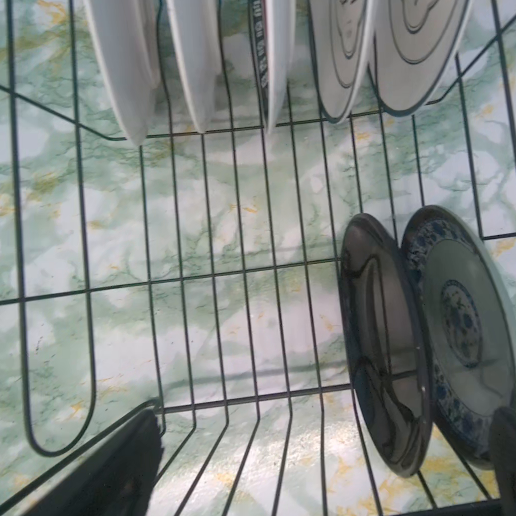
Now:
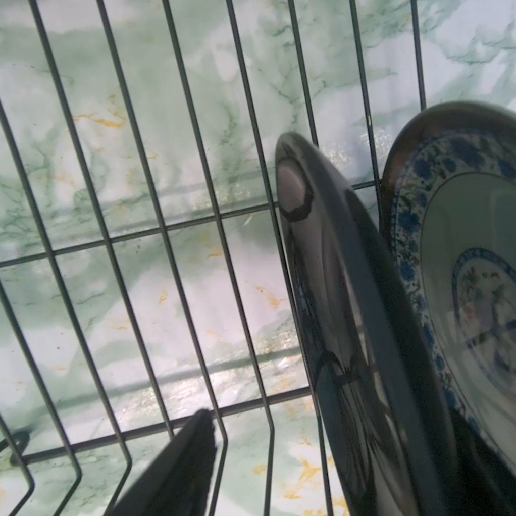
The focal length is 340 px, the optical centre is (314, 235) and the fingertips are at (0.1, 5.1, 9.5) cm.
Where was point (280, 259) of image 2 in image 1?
[338, 296]
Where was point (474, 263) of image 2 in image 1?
[450, 287]
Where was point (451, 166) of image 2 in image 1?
[434, 237]
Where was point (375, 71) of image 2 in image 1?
[398, 192]
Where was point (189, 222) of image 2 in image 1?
[290, 265]
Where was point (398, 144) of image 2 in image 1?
[408, 227]
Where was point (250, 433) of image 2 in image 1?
[304, 425]
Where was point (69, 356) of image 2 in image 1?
[198, 347]
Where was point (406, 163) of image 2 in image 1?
[412, 238]
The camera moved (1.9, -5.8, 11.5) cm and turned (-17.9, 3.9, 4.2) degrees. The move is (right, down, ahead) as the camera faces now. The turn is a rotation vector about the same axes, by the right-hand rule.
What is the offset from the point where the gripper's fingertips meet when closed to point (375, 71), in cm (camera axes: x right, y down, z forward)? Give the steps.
In image 1: (398, 192)
Lens distortion: small
With the camera's turn undone = (398, 192) rotated by (17.9, -3.9, -4.2) degrees = (373, 71)
Disparity in x = 373 − 375 = -2 px, too small to triangulate
Depth by eye ≈ 17.9 cm
Right of the camera ≈ 3.2 cm
Down from the camera ≈ -8.1 cm
Offset = (right, down, depth) − fingertips = (3.2, -8.1, 17.9) − (0.1, 5.1, 9.5) = (3.1, -13.2, 8.4) cm
Is that point where the fingertips would close? no
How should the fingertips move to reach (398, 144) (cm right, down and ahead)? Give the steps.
In image 1: (408, 227)
Lens distortion: small, but non-square pixels can throw off triangulation
Depth by eye ≈ 13.7 cm
Right of the camera ≈ 3.4 cm
Down from the camera ≈ -3.4 cm
Offset = (right, down, depth) − fingertips = (3.4, -3.4, 13.7) − (0.1, 5.1, 9.5) = (3.3, -8.5, 4.2) cm
Is that point where the fingertips would close? no
